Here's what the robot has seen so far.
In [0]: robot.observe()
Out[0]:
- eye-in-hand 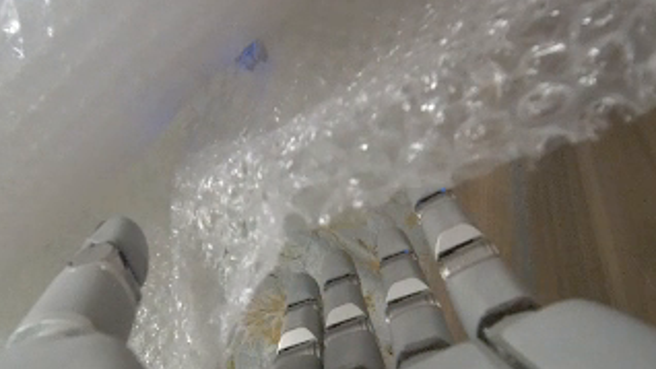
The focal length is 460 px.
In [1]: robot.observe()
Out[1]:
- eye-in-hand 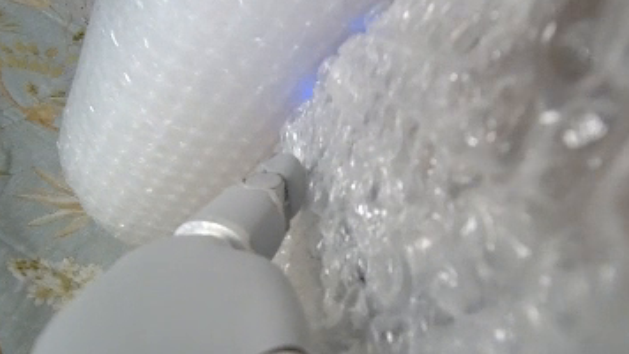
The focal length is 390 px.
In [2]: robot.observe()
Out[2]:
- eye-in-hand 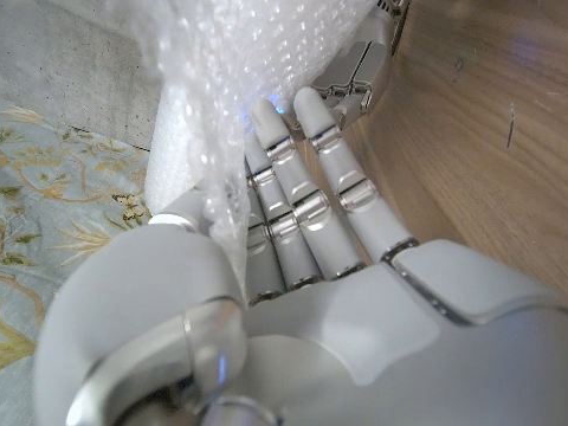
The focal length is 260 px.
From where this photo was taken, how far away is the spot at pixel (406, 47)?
39.7 cm.

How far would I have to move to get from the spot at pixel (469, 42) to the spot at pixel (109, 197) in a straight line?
67.0 cm.

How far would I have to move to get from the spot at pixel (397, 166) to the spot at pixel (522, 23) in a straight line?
15.0 cm.

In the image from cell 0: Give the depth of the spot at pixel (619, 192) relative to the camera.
27.8 cm.

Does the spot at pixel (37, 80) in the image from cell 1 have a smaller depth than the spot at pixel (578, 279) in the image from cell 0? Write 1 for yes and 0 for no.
0

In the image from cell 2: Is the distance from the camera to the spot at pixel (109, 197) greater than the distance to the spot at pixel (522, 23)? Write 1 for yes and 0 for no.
1

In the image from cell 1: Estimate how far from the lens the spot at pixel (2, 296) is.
40.0 cm.

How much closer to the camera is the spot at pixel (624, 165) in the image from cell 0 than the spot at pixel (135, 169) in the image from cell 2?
39.0 cm.

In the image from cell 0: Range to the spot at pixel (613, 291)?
25.0 cm.

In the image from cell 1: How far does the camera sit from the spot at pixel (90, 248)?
48.2 cm.

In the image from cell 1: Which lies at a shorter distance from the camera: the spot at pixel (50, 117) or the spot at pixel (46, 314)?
The spot at pixel (46, 314).

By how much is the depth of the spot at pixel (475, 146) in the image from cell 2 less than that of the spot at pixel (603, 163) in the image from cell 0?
6.7 cm.

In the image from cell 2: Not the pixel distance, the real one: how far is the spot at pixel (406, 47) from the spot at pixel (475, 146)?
22.8 cm.

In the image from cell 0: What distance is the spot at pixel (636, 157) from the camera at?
27.7 cm.

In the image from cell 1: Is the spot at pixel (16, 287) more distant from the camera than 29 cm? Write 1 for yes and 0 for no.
1

